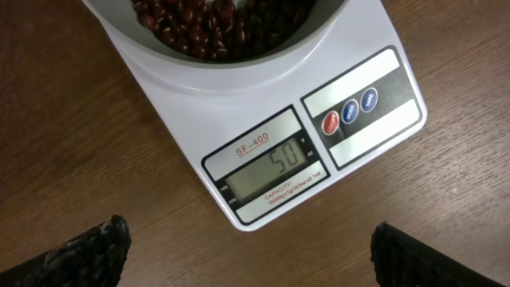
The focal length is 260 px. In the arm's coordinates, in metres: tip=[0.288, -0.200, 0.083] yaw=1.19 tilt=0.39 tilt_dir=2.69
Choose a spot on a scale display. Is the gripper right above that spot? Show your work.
Scale display: at (282, 160)
Spot straight below the gripper: (250, 188)
Gap right in the picture ≈ 0.021 m
Gap up in the picture ≈ 0.018 m
Picture right, in the arm's axes = (cos(yaw), sin(yaw)) = (cos(1.19), sin(1.19)) = (0.372, 0.928)
Picture up, in the arm's axes = (-sin(yaw), cos(yaw)) = (-0.928, 0.372)
Move = gap right * picture right + gap up * picture up = 0.021 * (0.372, 0.928) + 0.018 * (-0.928, 0.372) = (-0.009, 0.026) m
New position = tip + move = (0.288, -0.200) + (-0.009, 0.026) = (0.279, -0.174) m
Distance to move = sqrt((-0.009)^2 + 0.026^2) = 0.028 m
Lined up (within 0.02 m)? 0.028 >= 0.02, so no
